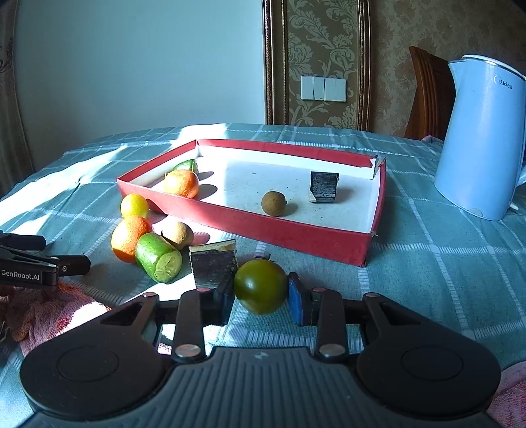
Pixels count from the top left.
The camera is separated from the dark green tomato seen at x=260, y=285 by 12 cm.
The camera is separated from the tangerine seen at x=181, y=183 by 27 cm.
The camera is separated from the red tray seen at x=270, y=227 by 21 cm.
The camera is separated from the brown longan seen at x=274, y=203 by 25 cm.
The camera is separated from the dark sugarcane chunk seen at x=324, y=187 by 26 cm.
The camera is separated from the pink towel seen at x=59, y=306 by 13 cm.
